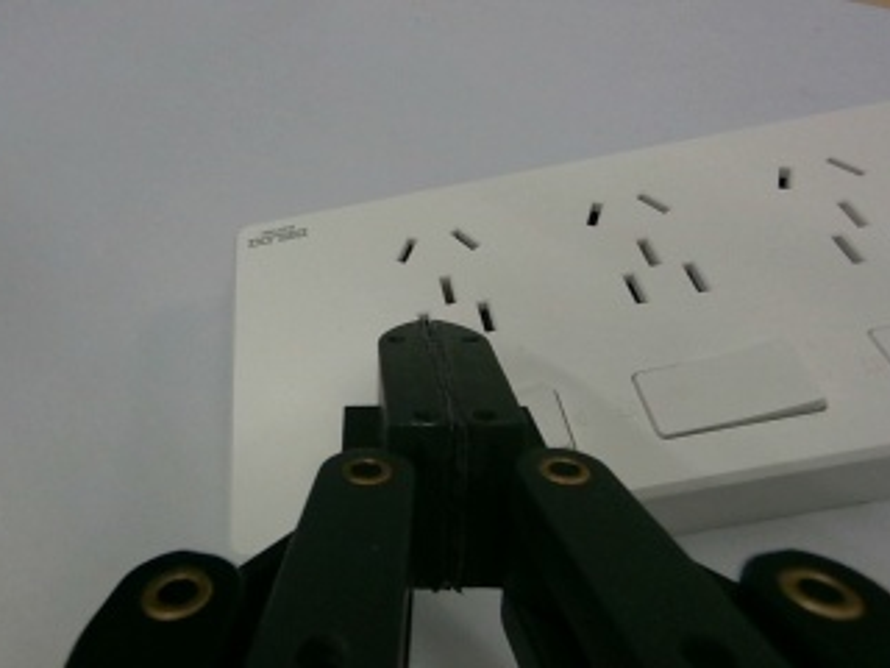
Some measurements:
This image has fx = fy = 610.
the switch at column 749, row 385 maximum length: 2.9 centimetres
